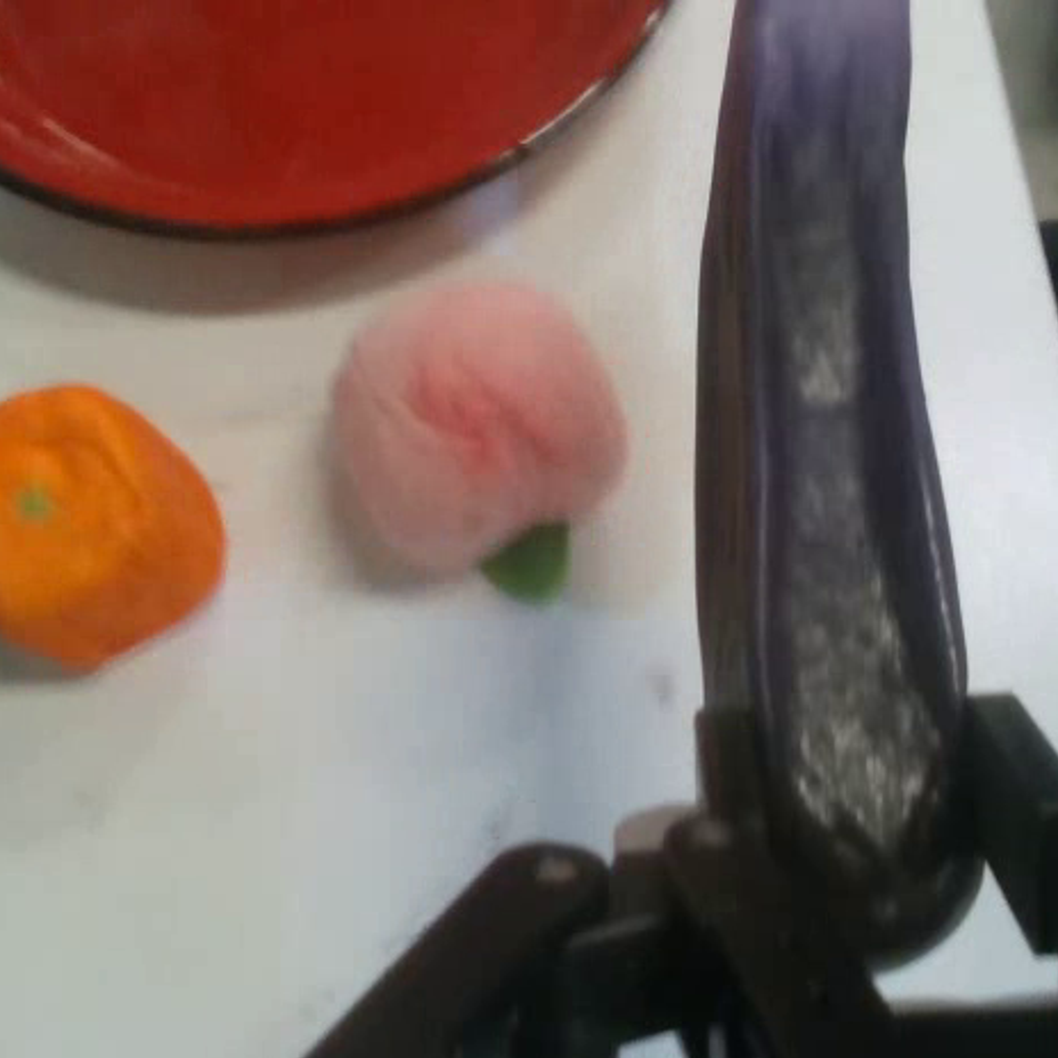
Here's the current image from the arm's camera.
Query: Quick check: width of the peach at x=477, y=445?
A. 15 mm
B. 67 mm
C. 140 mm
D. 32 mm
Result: B
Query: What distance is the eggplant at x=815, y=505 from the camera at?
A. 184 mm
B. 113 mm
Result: A
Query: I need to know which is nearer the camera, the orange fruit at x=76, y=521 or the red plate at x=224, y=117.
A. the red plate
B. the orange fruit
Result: B
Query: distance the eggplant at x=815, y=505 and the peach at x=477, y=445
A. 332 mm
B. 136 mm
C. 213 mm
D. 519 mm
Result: B
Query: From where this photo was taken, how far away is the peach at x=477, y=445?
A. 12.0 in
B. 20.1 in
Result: A
